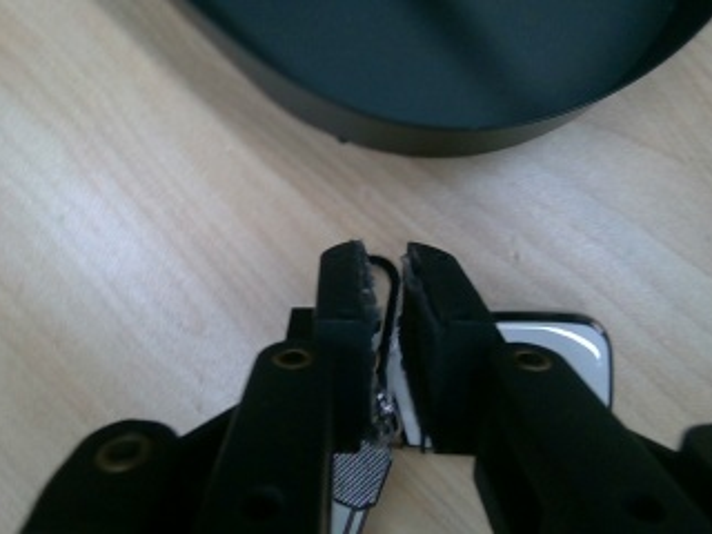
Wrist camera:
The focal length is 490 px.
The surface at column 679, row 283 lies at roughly 5.6 in from the camera.
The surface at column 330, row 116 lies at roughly 4.8 in from the camera.
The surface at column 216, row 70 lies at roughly 5.5 in from the camera.
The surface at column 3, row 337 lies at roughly 5.4 in from the camera.
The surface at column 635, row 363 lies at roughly 5.6 in from the camera.
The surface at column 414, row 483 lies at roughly 5.5 in from the camera.
